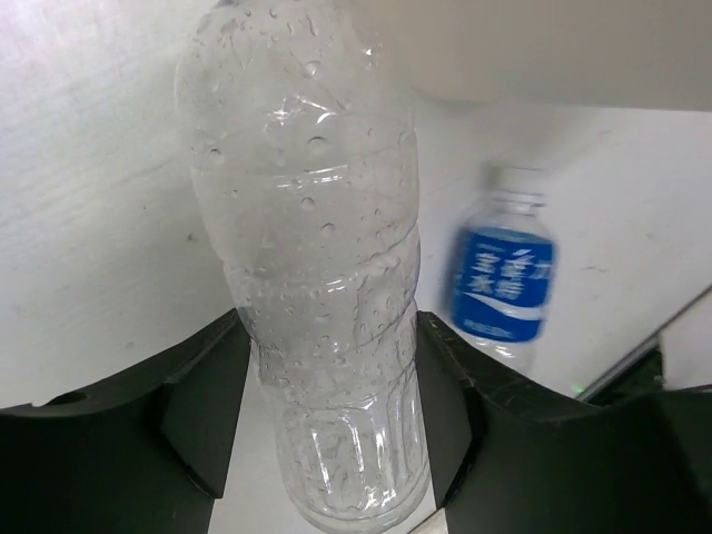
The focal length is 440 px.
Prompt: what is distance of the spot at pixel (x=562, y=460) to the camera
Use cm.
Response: 5 centimeters

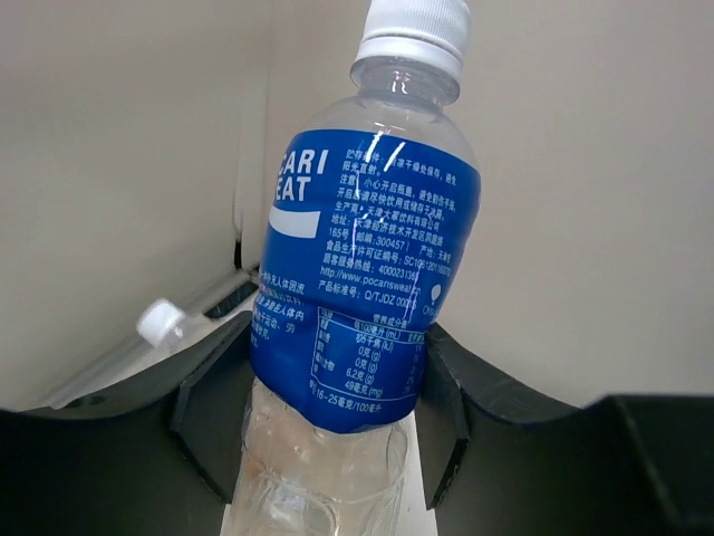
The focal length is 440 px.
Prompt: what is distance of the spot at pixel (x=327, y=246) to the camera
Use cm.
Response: 11 centimeters

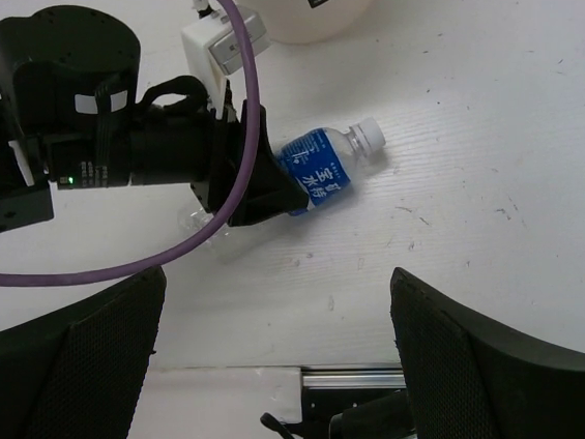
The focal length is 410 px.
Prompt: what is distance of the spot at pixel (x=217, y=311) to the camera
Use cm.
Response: 43 centimeters

